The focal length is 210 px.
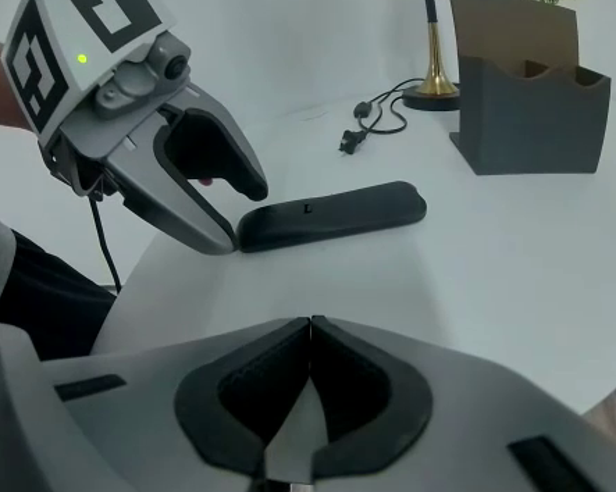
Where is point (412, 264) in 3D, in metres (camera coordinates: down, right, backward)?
(0.013, 0.066, -0.126)

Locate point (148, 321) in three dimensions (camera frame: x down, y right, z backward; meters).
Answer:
(0.068, -0.134, -0.152)

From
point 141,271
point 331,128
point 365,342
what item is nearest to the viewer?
point 365,342

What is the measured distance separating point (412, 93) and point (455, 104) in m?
0.083

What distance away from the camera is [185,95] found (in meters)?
0.121

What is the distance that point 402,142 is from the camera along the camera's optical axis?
0.229 meters

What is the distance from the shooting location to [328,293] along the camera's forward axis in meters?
0.131

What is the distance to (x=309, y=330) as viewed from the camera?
0.360ft

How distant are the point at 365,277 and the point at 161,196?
130 mm

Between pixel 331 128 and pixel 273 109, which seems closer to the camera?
pixel 331 128

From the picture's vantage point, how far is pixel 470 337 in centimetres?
8.9

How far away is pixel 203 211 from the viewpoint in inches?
4.94

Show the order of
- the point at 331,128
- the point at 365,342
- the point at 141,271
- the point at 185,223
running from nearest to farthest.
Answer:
the point at 365,342
the point at 185,223
the point at 141,271
the point at 331,128

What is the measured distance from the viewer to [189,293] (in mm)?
161

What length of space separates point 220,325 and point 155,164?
0.110 meters

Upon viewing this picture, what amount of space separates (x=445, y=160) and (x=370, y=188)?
10.3cm

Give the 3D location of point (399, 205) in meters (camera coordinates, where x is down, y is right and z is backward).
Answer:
(-0.029, 0.067, -0.144)

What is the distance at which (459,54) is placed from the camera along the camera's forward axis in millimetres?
119

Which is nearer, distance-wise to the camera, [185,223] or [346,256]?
[185,223]

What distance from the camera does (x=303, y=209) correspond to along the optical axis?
0.163 m

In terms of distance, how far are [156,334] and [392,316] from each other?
0.170m

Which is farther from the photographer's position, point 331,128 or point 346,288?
point 331,128

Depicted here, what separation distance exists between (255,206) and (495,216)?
0.724ft
